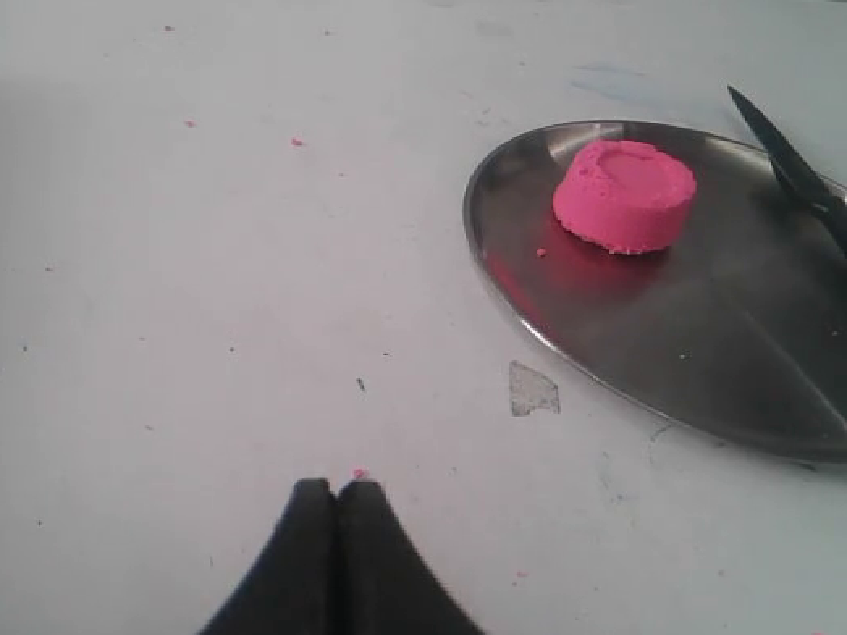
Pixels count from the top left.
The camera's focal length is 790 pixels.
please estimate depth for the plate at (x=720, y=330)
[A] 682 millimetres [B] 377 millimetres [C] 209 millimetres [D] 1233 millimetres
B
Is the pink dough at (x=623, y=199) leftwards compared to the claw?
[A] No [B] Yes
A
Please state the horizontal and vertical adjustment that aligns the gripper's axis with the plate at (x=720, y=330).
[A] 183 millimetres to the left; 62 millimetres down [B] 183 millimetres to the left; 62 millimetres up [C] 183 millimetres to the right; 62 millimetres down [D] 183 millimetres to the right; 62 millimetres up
C
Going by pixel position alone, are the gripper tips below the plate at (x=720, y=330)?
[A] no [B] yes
B
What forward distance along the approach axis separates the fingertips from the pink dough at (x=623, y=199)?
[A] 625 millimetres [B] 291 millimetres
B
